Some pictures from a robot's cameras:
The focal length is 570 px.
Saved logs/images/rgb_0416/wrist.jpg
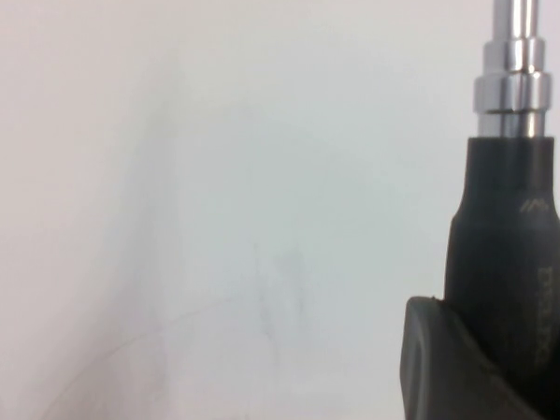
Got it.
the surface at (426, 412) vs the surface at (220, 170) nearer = the surface at (426, 412)
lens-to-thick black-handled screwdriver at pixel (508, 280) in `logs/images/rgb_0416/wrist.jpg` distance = 0.102m
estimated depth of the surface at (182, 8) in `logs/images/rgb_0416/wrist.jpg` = 0.183m
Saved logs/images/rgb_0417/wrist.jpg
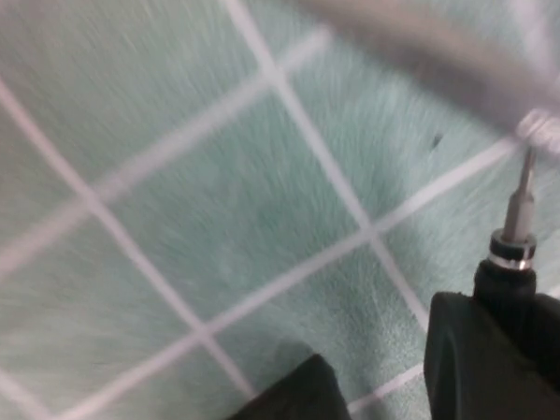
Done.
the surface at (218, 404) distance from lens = 0.155m
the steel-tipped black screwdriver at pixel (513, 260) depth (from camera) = 0.114m
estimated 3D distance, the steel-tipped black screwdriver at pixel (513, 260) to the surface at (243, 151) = 0.063m
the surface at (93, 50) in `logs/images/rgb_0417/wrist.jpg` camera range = 0.124m
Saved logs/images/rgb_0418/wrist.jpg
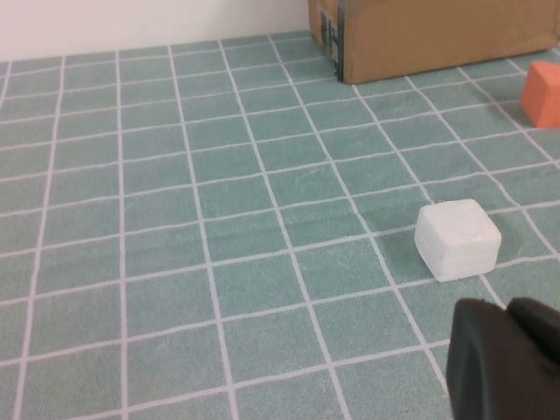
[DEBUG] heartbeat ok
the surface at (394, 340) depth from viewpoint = 0.293m
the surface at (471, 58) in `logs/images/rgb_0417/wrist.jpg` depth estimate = 0.128m
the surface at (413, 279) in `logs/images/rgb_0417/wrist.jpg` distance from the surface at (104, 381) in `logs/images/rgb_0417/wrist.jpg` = 0.087m
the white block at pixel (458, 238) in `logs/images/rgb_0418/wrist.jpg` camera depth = 0.306m
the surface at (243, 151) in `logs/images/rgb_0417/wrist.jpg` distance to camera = 0.133m
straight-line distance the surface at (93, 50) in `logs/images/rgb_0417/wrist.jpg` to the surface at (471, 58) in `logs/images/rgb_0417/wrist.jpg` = 0.083m
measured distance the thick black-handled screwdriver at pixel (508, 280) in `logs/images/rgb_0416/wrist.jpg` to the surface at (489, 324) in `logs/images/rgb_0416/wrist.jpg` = 0.009m
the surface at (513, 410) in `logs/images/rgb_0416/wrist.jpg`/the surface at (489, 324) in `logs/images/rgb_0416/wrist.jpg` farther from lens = the surface at (489, 324) in `logs/images/rgb_0416/wrist.jpg`
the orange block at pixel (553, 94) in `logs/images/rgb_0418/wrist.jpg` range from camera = 0.413m
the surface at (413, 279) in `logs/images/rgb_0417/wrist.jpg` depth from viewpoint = 0.146m
